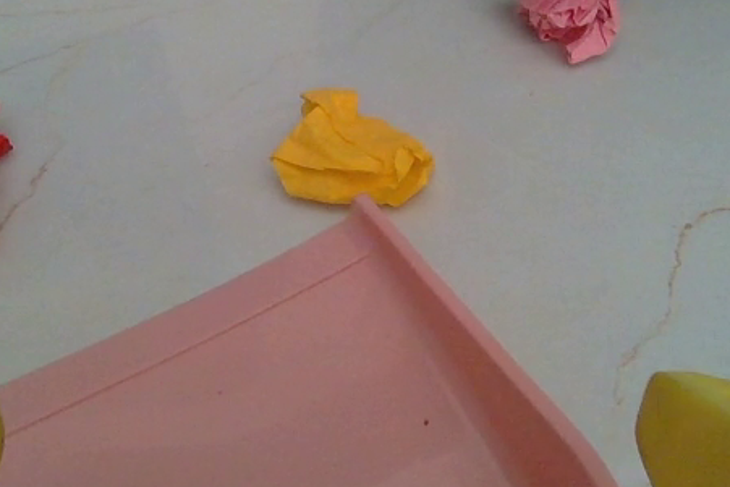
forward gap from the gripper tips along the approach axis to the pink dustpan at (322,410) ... 4.8 centimeters.
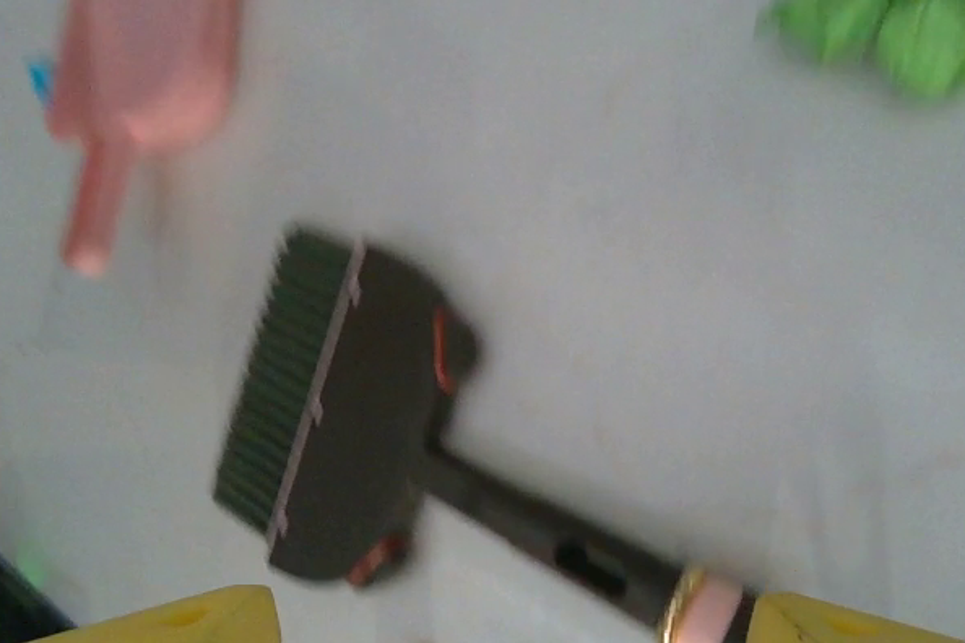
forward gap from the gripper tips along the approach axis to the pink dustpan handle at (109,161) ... 28.7 centimeters.
